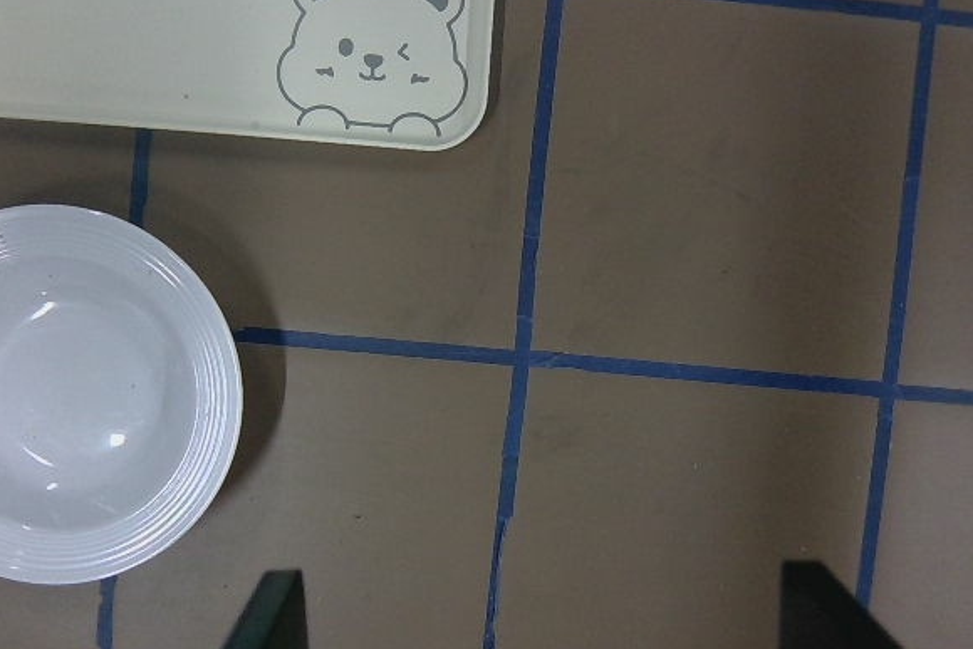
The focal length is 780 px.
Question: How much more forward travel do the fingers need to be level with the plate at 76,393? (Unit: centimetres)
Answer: ~31.7 centimetres

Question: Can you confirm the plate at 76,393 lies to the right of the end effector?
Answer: No

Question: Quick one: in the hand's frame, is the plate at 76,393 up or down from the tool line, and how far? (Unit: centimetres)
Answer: 3.4 centimetres down

